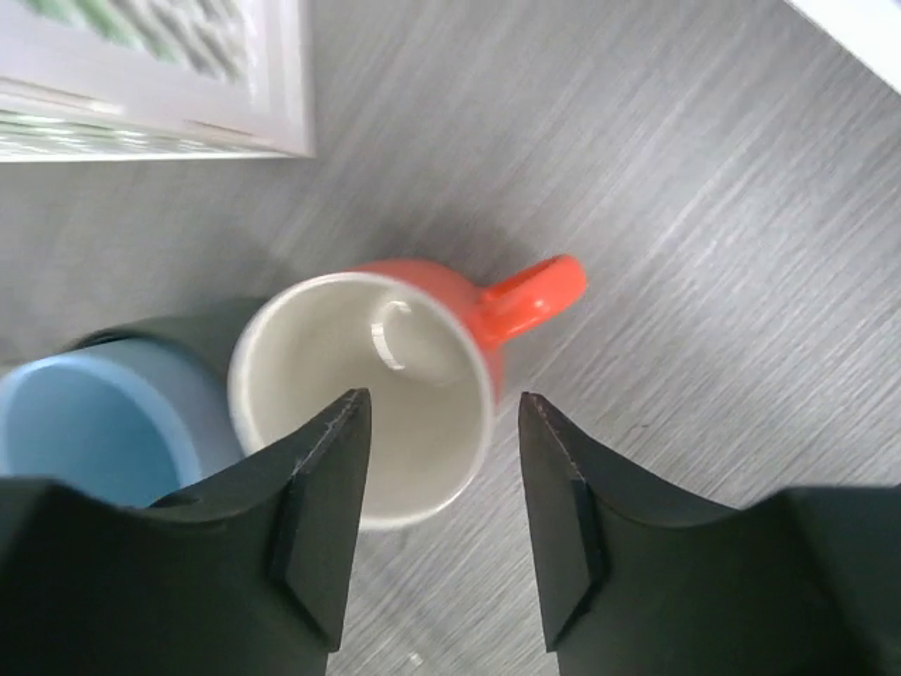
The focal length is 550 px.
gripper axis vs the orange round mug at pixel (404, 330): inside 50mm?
No

